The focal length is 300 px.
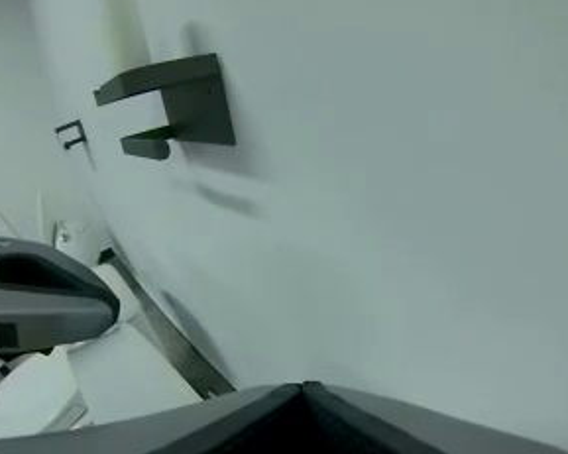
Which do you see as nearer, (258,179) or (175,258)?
(258,179)

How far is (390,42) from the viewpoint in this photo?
15.4 cm

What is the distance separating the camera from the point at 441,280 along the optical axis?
0.655ft

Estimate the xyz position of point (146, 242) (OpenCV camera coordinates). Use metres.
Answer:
(-0.465, 0.050, 0.963)

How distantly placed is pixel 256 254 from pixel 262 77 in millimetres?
227

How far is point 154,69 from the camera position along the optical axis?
0.237 meters

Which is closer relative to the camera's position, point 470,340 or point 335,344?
point 470,340

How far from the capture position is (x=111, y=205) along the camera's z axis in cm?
125.3

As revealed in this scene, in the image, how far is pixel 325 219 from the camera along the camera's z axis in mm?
266

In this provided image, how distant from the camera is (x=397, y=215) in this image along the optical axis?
0.205 m

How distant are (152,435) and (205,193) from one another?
389 millimetres

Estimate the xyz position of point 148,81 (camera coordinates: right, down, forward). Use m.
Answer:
(-0.120, -0.128, 0.238)

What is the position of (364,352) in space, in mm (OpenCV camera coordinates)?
(91, 143, 314)

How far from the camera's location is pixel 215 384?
1.141m

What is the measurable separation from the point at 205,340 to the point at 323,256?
86.2cm

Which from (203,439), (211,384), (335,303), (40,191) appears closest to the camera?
(203,439)

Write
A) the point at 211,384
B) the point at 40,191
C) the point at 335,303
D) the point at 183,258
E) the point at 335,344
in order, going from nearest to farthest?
the point at 335,303, the point at 335,344, the point at 183,258, the point at 211,384, the point at 40,191

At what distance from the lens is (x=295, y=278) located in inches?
13.74

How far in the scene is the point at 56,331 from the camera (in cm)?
14.7

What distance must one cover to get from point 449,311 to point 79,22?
36.70 inches

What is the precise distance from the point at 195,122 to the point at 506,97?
12.91 inches

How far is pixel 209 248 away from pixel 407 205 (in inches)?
15.46

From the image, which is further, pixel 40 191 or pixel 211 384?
pixel 40 191
